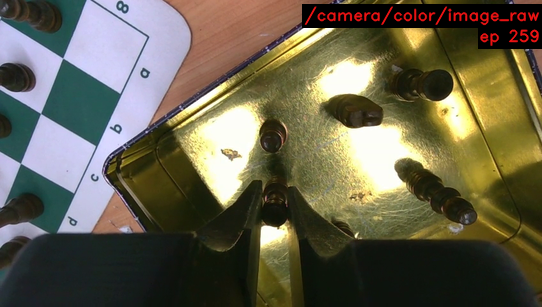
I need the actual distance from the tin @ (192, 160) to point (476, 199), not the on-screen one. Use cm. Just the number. 17.5
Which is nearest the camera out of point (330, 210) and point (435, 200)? point (435, 200)
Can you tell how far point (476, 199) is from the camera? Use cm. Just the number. 16.7
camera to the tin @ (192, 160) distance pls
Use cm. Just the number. 16.4
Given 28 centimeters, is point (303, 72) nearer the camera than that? Yes
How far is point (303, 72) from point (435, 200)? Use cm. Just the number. 9.6
